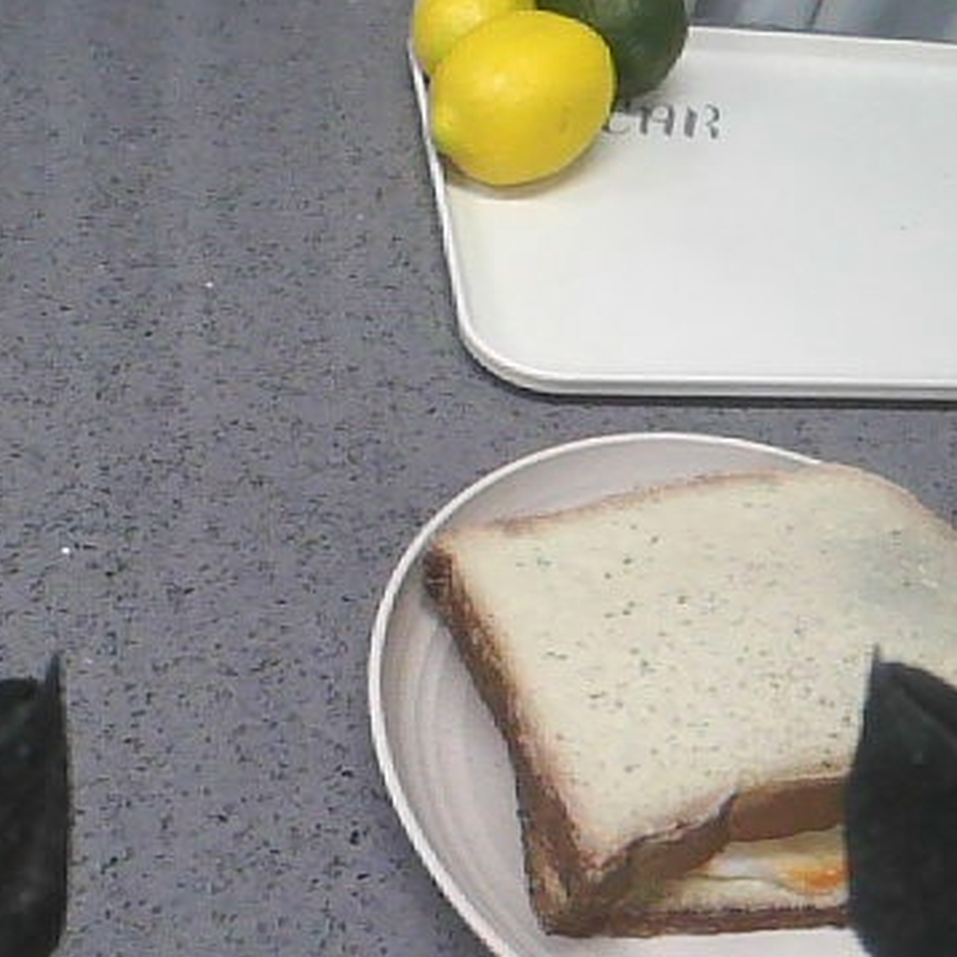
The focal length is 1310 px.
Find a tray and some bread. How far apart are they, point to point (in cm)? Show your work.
Tray: at (830, 215), depth ≈ 55.7 cm
Bread: at (669, 642), depth ≈ 31.9 cm
Offset across the image ≈ 18.1 cm
Depth offset = 55.7 - 31.9 = 23.8 cm
Total distance = sqrt(offset across the image^2 + depth offset^2) = sqrt(18.1^2 + 23.8^2) = 29.9 cm
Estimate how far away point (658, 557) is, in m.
0.342
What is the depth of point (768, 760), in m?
0.294
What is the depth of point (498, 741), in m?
0.347
